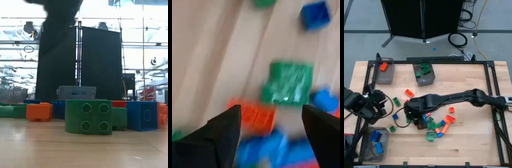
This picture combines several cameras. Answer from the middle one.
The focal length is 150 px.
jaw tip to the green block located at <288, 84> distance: 3.7 inches
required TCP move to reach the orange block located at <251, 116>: 0.8 inches left, 1.9 inches down and 2.7 inches forward
